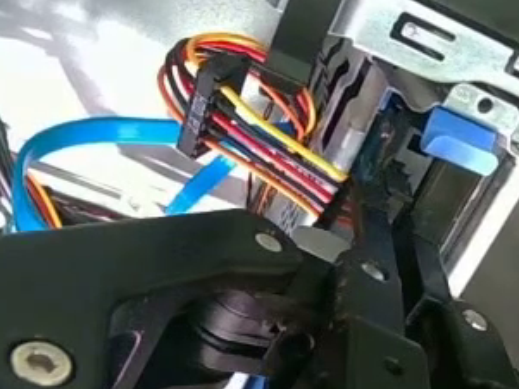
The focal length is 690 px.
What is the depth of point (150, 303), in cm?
9.1
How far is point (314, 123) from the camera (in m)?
0.21
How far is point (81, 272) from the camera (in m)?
0.08
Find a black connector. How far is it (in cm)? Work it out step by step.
Position in the image: (225, 69)
Opposite edges: (190, 155), (230, 54)
Size in the image = sqrt((230 - 190)^2 + (155 - 54)^2) = 109 px
Real size ≈ 2.4 cm
Depth = focal length * real size / size in the image = 690 * 2.4 / 109 = 15.2 cm
